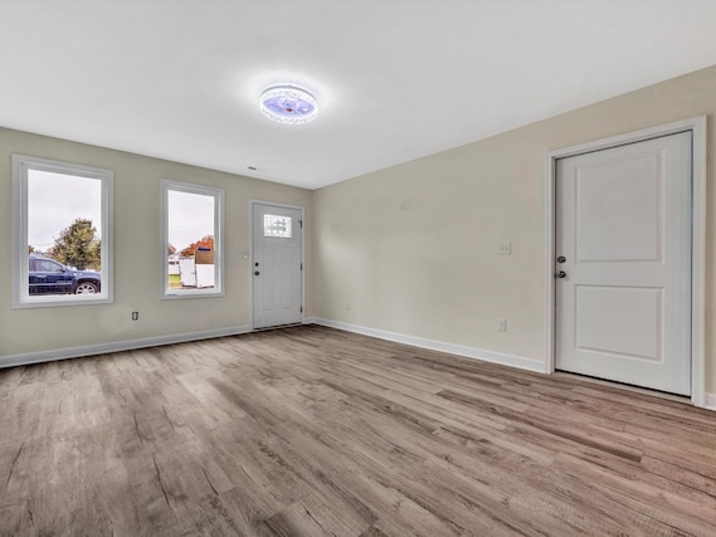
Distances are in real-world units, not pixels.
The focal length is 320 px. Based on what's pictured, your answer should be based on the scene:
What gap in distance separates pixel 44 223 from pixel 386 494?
14.5 feet

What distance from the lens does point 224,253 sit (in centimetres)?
484

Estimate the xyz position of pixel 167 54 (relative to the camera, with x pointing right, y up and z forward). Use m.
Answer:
(-1.28, 1.44, 2.14)

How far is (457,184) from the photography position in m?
3.81

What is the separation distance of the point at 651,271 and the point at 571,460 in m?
1.81

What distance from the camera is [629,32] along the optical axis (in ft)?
6.54

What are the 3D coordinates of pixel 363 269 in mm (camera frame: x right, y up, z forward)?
(72, -18, 4998)

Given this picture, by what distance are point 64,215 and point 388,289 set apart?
158 inches

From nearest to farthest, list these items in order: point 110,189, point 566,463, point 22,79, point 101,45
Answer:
point 566,463 → point 101,45 → point 22,79 → point 110,189

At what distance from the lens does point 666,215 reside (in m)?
2.55

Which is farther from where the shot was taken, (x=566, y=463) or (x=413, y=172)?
(x=413, y=172)

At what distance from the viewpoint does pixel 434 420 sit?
2166 millimetres

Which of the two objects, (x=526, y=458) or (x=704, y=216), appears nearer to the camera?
(x=526, y=458)

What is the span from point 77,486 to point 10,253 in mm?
3128

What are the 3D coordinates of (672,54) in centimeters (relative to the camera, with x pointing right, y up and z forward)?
(211, 144, 221)

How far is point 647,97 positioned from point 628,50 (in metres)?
0.67

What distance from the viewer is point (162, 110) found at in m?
2.89

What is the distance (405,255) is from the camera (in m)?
4.39

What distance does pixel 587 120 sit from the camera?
2.89 m

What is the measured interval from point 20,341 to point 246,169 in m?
3.24

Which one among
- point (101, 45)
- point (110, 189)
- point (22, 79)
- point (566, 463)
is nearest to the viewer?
point (566, 463)

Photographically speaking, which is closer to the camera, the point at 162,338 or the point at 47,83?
the point at 47,83

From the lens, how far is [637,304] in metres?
2.69
